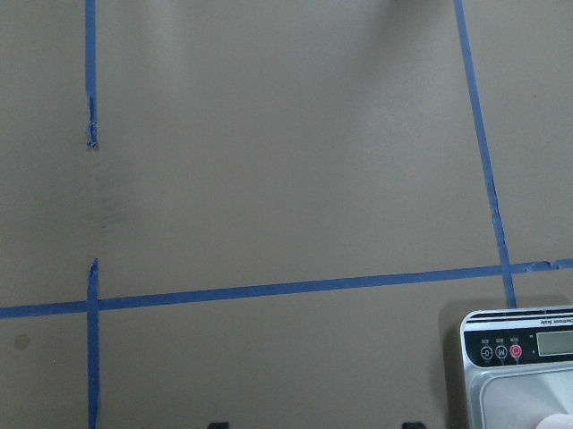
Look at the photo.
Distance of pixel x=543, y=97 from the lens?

18.3 inches

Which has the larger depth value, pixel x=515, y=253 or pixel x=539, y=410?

pixel x=515, y=253

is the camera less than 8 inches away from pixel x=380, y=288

nope

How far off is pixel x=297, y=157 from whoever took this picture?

16.6 inches

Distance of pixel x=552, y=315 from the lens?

15.8 inches

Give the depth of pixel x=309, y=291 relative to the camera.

15.7 inches

